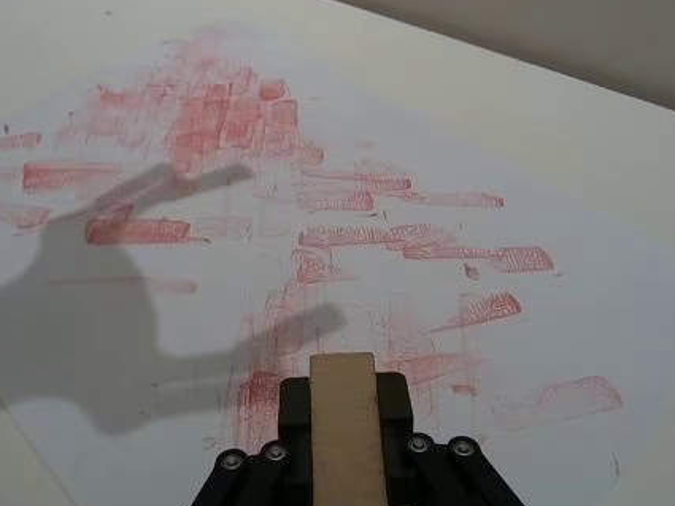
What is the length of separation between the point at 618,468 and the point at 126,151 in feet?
0.752

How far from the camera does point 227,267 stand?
237mm

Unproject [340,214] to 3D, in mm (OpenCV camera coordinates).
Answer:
(1, -16, 254)

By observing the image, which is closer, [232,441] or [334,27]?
[232,441]

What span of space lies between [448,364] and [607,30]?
210 millimetres

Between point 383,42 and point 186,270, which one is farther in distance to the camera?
point 383,42

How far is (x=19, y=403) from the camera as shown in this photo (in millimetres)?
202

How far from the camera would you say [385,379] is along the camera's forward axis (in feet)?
0.533

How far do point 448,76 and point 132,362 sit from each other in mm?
211

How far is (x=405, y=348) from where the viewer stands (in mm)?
215

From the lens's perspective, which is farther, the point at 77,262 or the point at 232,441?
the point at 77,262

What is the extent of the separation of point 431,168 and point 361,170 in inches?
1.21

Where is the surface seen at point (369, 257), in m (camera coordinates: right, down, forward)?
(0.012, 0.002, 0.240)

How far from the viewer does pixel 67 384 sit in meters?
0.207

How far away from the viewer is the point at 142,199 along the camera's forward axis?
26.0 centimetres

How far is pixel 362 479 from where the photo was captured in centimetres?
14.6

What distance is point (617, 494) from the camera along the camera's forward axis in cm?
18.5

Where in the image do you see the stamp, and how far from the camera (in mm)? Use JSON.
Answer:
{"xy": [345, 441], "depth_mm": 151}
